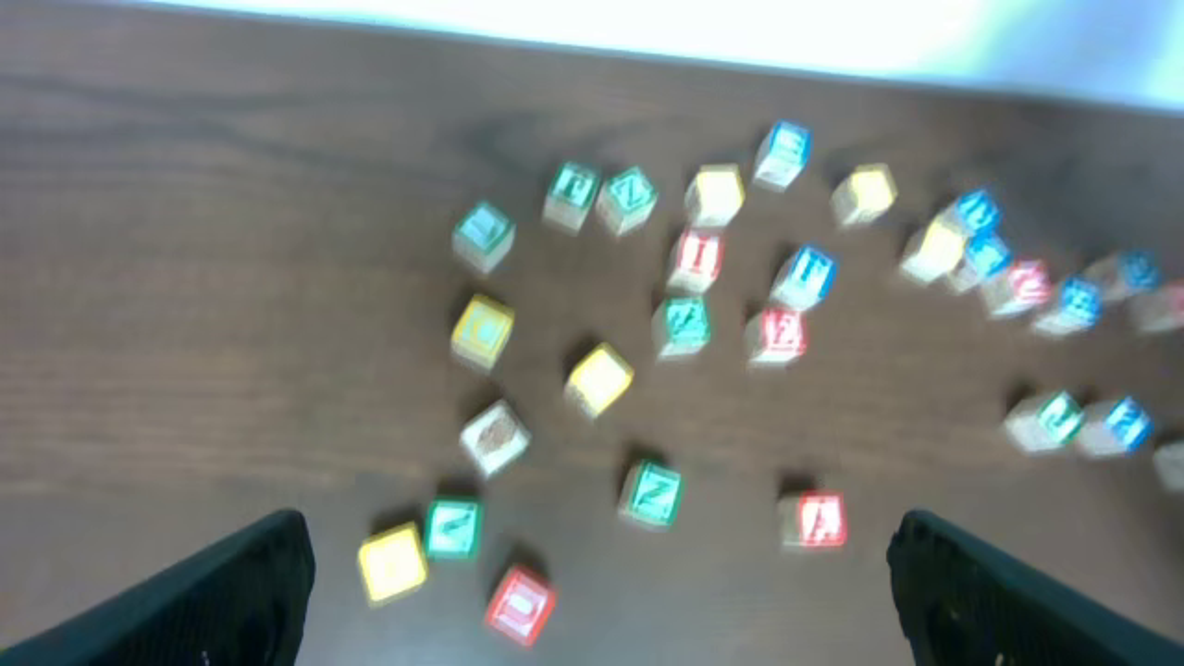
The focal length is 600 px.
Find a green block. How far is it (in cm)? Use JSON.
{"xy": [454, 515], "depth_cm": 34.8}
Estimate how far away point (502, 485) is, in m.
0.384
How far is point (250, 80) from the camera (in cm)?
43.9
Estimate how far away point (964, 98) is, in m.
0.560
